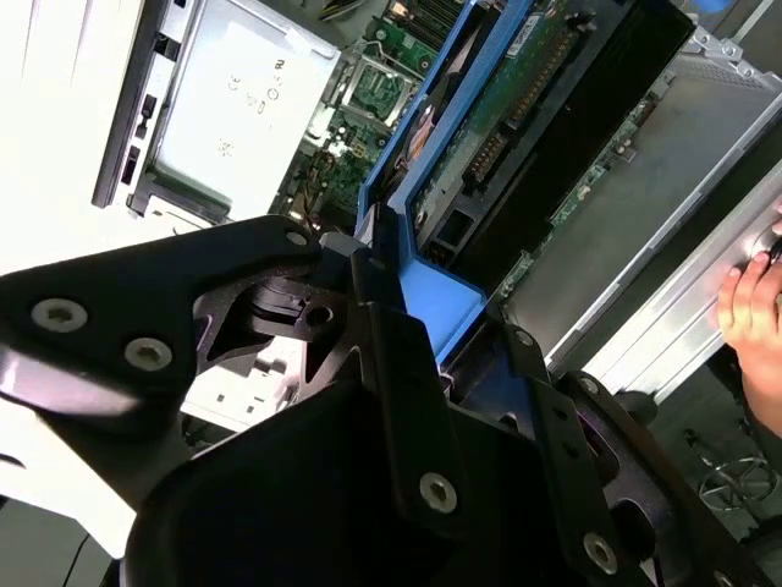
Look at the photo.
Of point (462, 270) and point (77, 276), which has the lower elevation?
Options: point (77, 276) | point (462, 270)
point (462, 270)
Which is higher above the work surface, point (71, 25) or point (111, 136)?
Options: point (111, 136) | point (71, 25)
point (111, 136)
